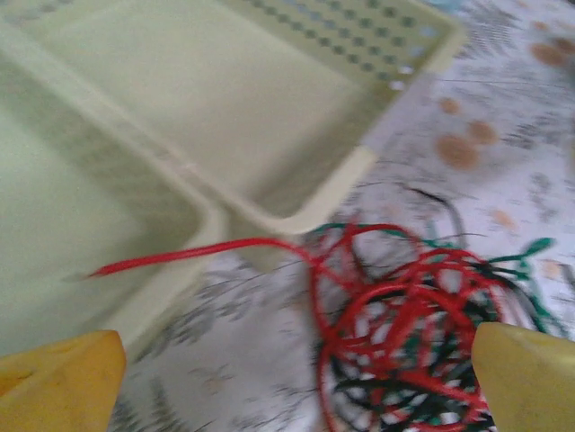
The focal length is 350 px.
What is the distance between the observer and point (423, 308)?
19.1 centimetres

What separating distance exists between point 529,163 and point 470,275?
0.17 metres

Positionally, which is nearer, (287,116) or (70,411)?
(70,411)

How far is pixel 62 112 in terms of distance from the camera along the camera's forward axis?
0.564 feet

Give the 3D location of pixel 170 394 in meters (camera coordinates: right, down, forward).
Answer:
(-0.062, 0.092, 0.179)

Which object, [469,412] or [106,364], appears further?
[469,412]

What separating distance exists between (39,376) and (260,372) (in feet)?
0.45

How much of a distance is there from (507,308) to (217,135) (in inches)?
9.23

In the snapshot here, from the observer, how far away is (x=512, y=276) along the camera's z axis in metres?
0.24

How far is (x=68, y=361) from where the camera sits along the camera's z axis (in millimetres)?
74

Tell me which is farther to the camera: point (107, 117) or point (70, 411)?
point (107, 117)

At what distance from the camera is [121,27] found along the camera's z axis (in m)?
0.30

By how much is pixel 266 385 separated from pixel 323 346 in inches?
1.50

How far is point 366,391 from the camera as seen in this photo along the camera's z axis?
0.615ft

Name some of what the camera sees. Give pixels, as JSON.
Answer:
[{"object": "red cable", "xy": [395, 315]}]

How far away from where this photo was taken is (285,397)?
18.7 cm

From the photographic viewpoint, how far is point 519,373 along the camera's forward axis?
75 millimetres

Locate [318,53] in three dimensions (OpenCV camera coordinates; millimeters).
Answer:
(25, -146, 312)
